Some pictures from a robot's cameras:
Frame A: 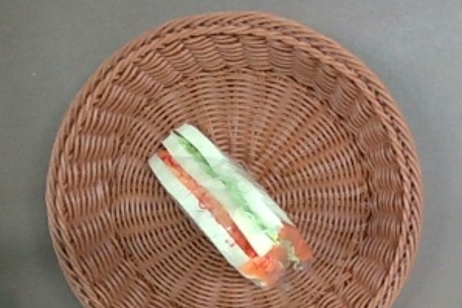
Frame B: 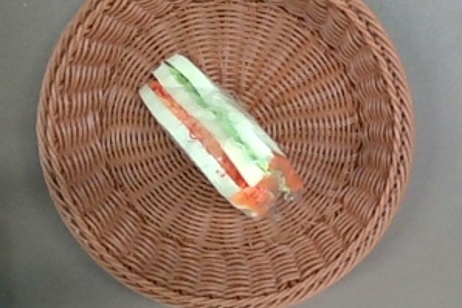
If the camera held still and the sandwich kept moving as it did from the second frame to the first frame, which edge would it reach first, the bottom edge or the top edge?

the bottom edge

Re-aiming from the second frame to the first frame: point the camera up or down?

up

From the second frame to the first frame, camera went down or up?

up

